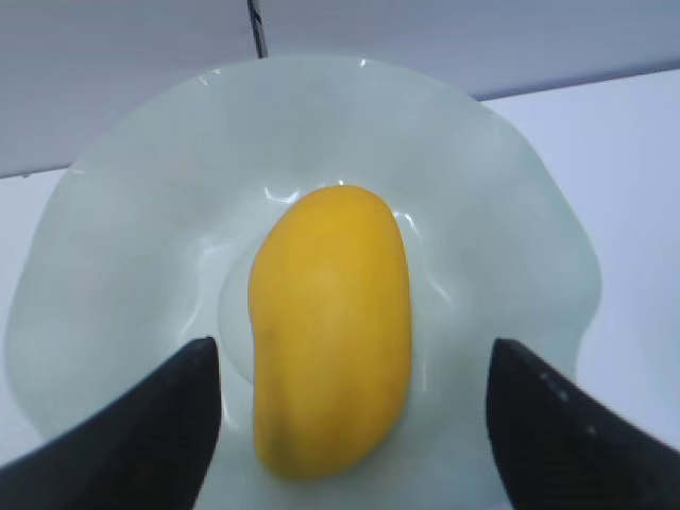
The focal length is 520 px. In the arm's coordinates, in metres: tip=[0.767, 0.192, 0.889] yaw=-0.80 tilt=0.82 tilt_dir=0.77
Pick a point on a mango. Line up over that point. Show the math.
Mango: at (329, 294)
Where the gripper would land: (348, 424)
Gap right in the image ≈ -0.007 m
Gap up in the image ≈ 0.043 m
Image right, in the arm's axes = (cos(yaw), sin(yaw)) = (cos(-0.80), sin(-0.80)) = (0.697, -0.717)
Image up, in the arm's axes = (-sin(yaw), cos(yaw)) = (0.717, 0.697)
Move = gap right × image right + gap up × image up = -0.007 × (0.697, -0.717) + 0.043 × (0.717, 0.697) = (0.026, 0.035) m
New position = tip + move = (0.767, 0.192) + (0.026, 0.035) = (0.793, 0.227) m
Distance to move = √(0.026² + 0.035²) = 0.044 m
Lined up before the move (within 0.02 m)? 0.044 ≥ 0.02, so no
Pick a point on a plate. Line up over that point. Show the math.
Plate: at (156, 222)
Where the gripper would land: (348, 424)
Gap right in the image ≈ -0.085 m
Gap up in the image ≈ 0.085 m
Image right, in the arm's axes = (cos(yaw), sin(yaw)) = (cos(-0.80), sin(-0.80)) = (0.697, -0.717)
Image up, in the arm's axes = (-sin(yaw), cos(yaw)) = (0.717, 0.697)
Move = gap right × image right + gap up × image up = -0.085 × (0.697, -0.717) + 0.085 × (0.717, 0.697) = (0.002, 0.120) m
New position = tip + move = (0.767, 0.192) + (0.002, 0.120) = (0.769, 0.312) m
Distance to move = √(0.002² + 0.120²) = 0.120 m
Lined up before the move (within 0.02 m)? 0.120 ≥ 0.02, so no
